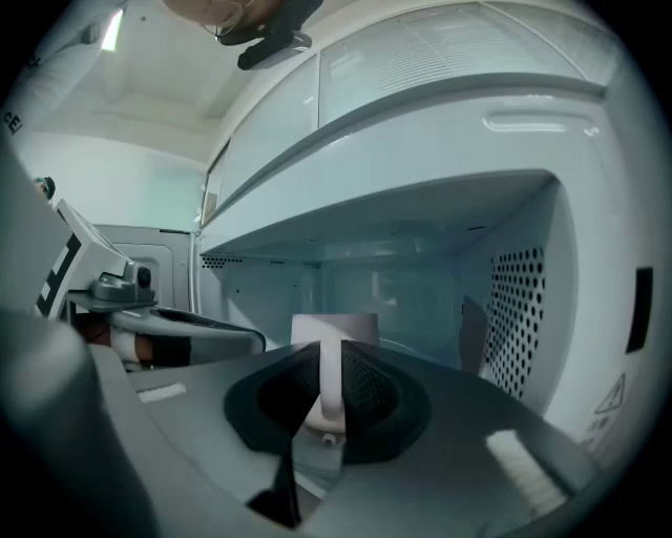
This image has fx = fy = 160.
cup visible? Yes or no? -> Yes.
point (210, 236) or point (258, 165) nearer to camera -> Point (210, 236).
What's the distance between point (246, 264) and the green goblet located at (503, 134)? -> Green goblet not visible.
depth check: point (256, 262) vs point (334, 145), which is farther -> Point (256, 262).
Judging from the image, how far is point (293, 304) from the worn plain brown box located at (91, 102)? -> Not in this picture.
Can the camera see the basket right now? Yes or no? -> No.
